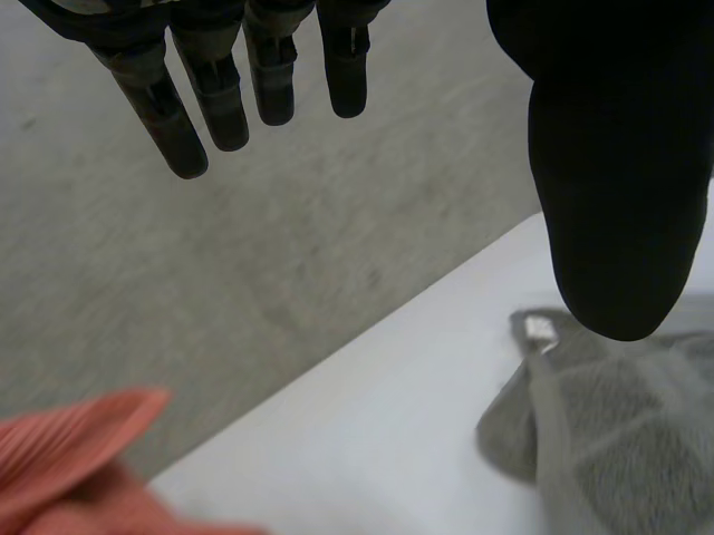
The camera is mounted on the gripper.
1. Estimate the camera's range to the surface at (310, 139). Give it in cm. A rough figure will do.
~73 cm.
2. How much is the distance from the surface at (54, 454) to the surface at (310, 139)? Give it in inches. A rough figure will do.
~22 in.
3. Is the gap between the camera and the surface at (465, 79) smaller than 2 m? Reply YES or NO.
YES.
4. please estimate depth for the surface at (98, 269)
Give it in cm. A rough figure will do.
~58 cm.
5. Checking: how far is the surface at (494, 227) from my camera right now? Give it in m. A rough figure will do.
~0.92 m.
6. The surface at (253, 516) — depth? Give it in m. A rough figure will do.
~0.42 m.
